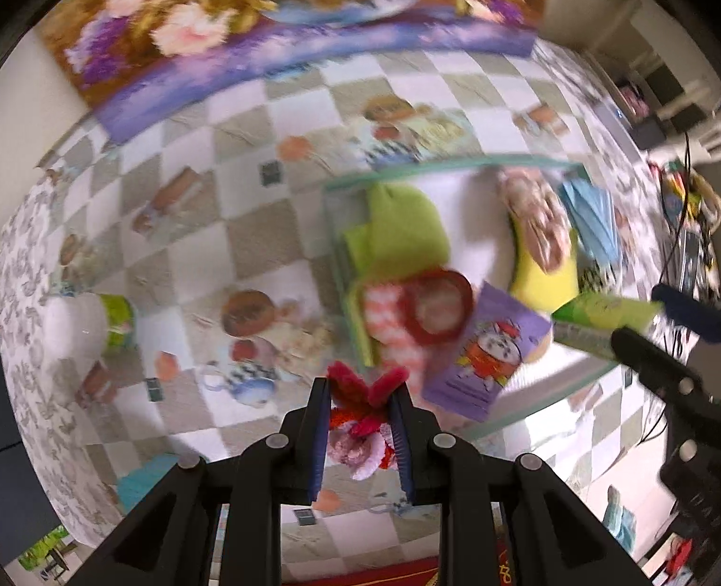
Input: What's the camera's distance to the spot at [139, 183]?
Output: 24.3 cm
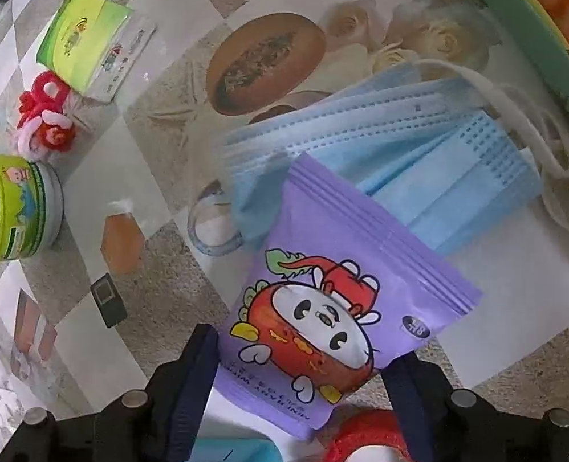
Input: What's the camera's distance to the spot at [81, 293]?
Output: 17.0 cm
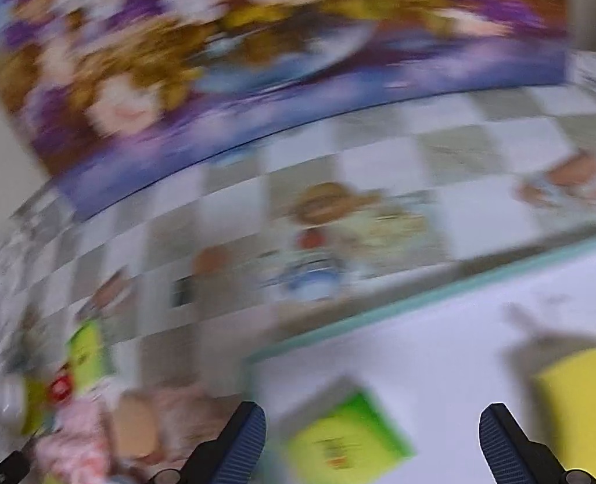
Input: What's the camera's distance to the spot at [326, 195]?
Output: 28.7 cm
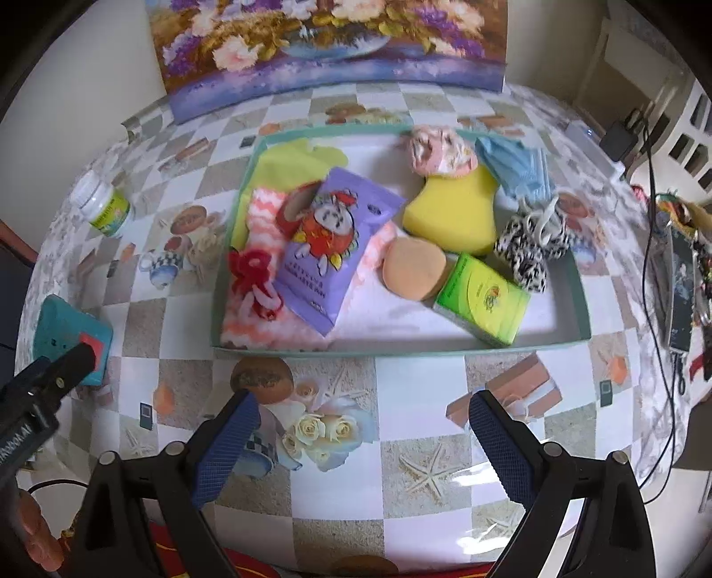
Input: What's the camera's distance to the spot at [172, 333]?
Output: 21.1 cm
